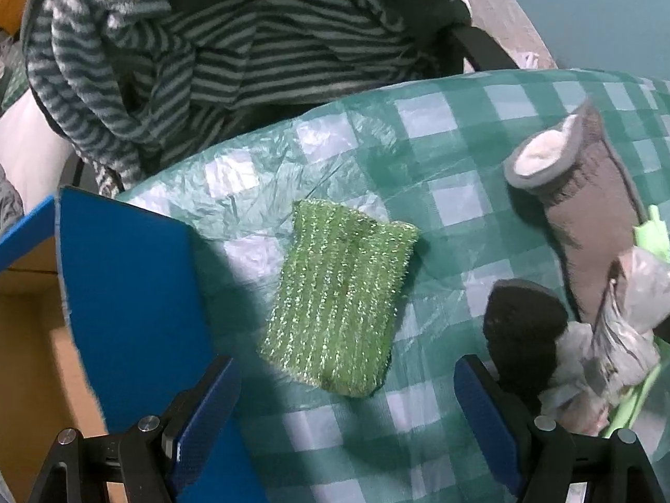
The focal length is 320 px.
(1) Looking at this photo, which side of the sparkly green knit pouch holds the black sock located at (525,332), left or right?
Solution: Right.
(2) With a horizontal ruler's zero at the left edge of the photo, which has the larger reading, the sparkly green knit pouch or the grey fleece mitten?
Solution: The grey fleece mitten.
(3) Rotate this image 180 degrees: would the grey fleece mitten then appear higher than the sparkly green knit pouch?
Solution: No.
(4) If paint floods the photo upward from the bottom, does the grey fleece mitten stay clear of it longer than the black sock located at (525,332)?
Solution: Yes.
